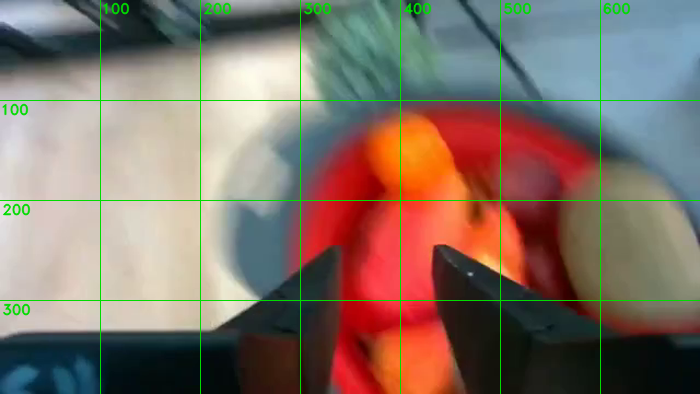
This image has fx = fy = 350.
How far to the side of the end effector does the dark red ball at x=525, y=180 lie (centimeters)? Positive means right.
8.0

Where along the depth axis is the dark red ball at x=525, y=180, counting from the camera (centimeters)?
18.3

